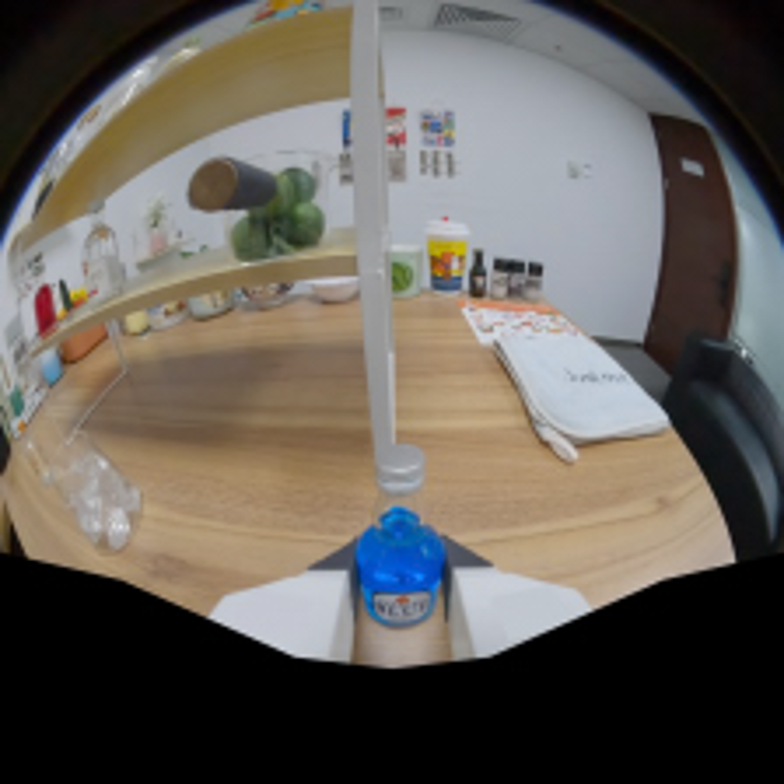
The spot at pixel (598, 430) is 0.7 inches above the table.
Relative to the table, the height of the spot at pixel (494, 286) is 1.1 inches.
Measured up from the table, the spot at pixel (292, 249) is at 6.5 inches.
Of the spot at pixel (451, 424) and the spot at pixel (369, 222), the spot at pixel (369, 222) is higher.
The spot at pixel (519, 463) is 0.0 inches above the table.
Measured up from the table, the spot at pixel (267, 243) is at 6.7 inches.
